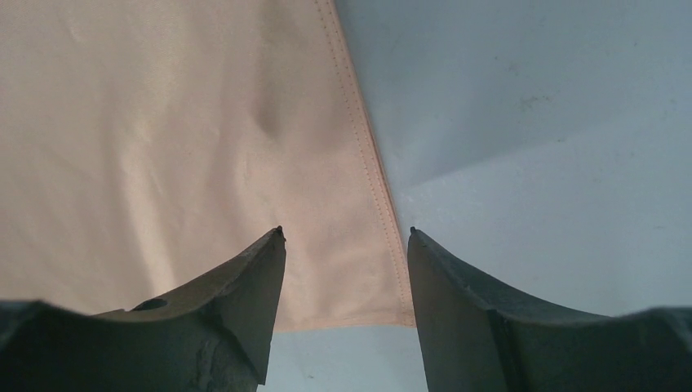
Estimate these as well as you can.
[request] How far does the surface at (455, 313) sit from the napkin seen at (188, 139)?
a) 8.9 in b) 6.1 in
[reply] b
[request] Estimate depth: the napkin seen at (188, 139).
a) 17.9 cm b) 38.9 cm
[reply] a
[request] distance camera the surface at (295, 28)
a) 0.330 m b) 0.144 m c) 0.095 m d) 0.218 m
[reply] b
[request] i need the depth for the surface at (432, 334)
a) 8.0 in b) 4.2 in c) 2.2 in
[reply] b
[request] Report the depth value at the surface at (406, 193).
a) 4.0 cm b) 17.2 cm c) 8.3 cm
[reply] b
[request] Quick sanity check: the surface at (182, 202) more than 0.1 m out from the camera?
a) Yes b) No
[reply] a
